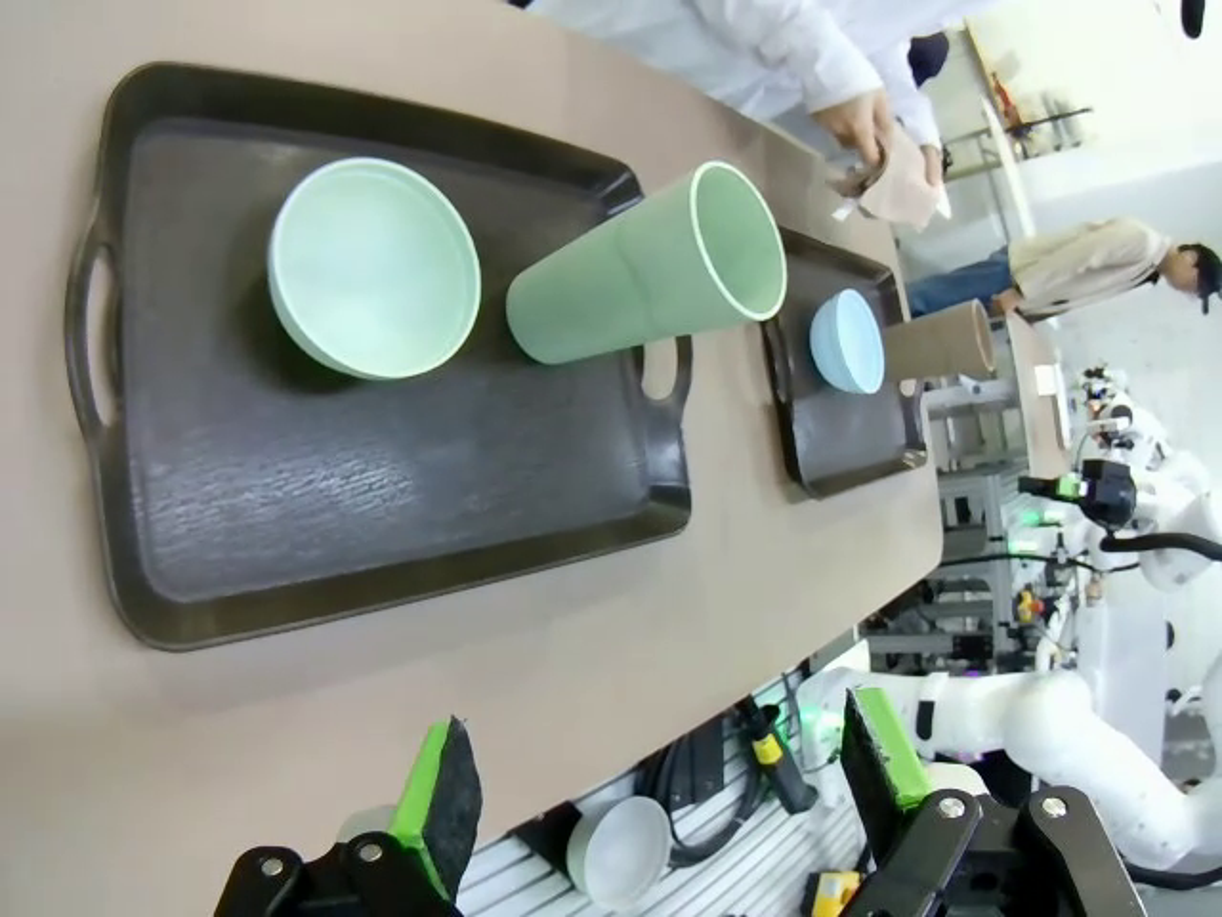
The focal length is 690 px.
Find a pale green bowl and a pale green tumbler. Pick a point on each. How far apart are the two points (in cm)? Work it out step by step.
Pale green bowl: pixel (377, 264), depth ≈ 35.8 cm
Pale green tumbler: pixel (640, 291), depth ≈ 35.1 cm
Offset across the image ≈ 14.6 cm
Depth offset = 35.8 - 35.1 = 0.7 cm
Straight-line distance = √(offset across the image² + depth offset²) = √(14.6² + 0.7²) = 14.6 cm
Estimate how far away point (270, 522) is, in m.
0.312
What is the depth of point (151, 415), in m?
0.273
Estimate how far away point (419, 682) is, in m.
0.365
